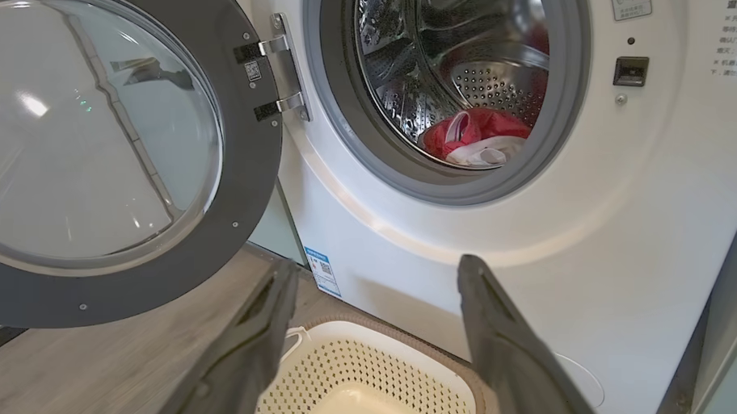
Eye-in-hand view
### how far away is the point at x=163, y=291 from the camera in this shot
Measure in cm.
around 52 cm

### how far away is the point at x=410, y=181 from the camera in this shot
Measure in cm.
around 51 cm

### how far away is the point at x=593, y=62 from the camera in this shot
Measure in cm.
around 31 cm

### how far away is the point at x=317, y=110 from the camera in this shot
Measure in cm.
around 54 cm

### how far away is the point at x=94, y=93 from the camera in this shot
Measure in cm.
around 41 cm

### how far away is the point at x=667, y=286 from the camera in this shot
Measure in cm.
around 35 cm

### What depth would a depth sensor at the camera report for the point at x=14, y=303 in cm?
around 42 cm

